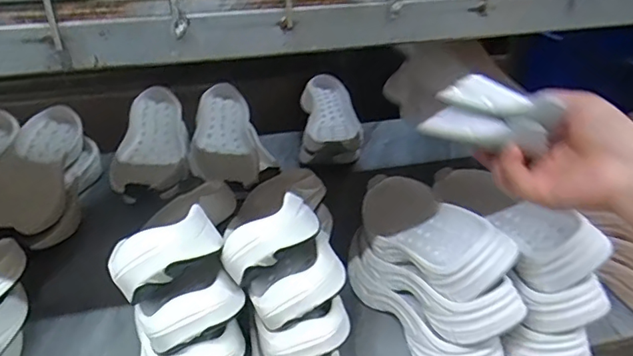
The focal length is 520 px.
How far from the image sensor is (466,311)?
1.627 feet

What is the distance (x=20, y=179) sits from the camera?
78.1 cm

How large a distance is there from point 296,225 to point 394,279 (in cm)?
18.4

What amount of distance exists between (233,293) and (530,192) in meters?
0.257

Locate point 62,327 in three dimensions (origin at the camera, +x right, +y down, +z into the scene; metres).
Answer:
(-0.292, 0.171, 0.599)

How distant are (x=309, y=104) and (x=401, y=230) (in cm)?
46.1

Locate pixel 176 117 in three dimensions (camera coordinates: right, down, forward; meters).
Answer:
(-0.265, -0.114, 0.986)

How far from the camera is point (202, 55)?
322 mm

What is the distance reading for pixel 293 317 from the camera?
44.5 centimetres

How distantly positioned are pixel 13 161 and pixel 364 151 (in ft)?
1.929

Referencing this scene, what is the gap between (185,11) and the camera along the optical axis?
0.309 meters

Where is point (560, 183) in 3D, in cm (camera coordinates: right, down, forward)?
(17.7, 0.4, 37.8)

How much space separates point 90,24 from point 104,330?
16.12 inches

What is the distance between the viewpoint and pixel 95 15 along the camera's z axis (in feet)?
0.985

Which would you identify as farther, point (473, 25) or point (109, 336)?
point (109, 336)

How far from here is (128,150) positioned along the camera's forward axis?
2.901 ft

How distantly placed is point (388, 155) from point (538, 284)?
466mm

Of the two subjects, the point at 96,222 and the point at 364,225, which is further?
the point at 96,222

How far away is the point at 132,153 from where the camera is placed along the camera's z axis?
2.868 feet

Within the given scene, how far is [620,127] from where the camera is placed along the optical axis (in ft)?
1.179

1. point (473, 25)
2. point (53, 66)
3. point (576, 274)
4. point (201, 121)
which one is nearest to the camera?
point (53, 66)

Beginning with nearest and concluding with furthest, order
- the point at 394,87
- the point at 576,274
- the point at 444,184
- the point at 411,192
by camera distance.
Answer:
the point at 576,274, the point at 394,87, the point at 411,192, the point at 444,184

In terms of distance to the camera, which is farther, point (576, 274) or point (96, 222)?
point (96, 222)
